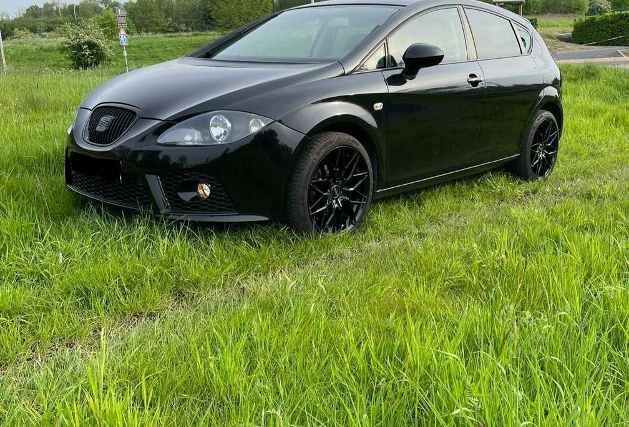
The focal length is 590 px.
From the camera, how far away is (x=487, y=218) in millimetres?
4191

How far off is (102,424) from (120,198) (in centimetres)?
209

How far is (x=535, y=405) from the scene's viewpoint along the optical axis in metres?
1.70

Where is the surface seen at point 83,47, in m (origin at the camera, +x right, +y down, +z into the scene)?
(-13.47, -9.68, 34.19)

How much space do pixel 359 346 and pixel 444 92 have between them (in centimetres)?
269

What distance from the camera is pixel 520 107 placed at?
518 cm

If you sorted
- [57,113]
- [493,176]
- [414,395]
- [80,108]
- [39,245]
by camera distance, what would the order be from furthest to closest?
[57,113] → [493,176] → [80,108] → [39,245] → [414,395]

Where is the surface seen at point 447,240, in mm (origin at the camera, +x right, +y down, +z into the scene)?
(796, 162, 3496)

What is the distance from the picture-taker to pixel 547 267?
9.17 ft

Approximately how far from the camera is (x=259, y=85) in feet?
11.5

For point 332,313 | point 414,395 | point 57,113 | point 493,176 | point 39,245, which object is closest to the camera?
point 414,395

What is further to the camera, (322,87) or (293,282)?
(322,87)

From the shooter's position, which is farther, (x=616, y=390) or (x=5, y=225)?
(x=5, y=225)

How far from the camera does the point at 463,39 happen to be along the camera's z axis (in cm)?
475

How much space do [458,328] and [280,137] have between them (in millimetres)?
1643

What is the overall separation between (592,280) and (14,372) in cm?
250

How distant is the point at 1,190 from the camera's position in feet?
12.9

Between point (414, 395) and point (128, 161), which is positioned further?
point (128, 161)

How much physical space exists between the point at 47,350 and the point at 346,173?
6.81 feet

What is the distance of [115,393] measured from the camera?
5.99 feet

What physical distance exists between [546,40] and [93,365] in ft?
136

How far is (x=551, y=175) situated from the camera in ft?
19.1

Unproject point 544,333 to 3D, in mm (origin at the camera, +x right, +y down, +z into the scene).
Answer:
(841, 439, 2141)
